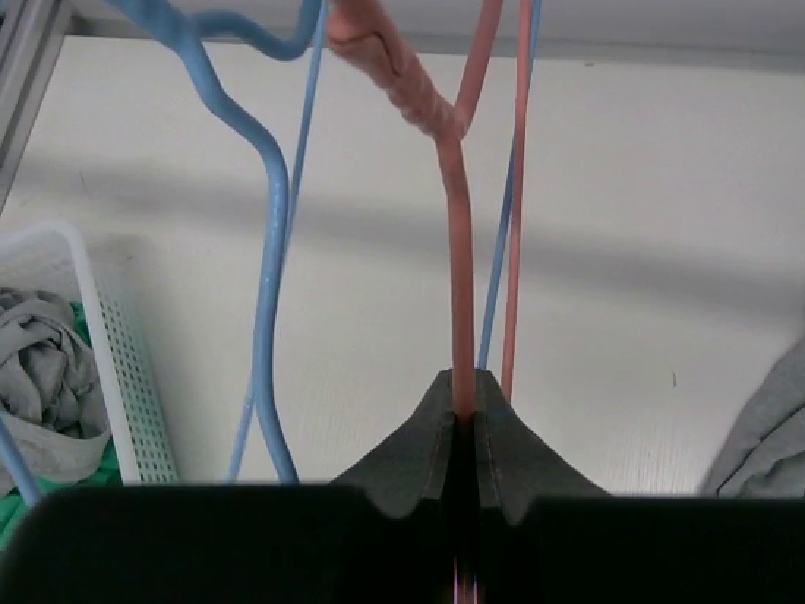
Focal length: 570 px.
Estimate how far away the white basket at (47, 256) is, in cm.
49.2
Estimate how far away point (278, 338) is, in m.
0.541
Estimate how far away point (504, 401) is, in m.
0.121
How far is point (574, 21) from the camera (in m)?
0.534
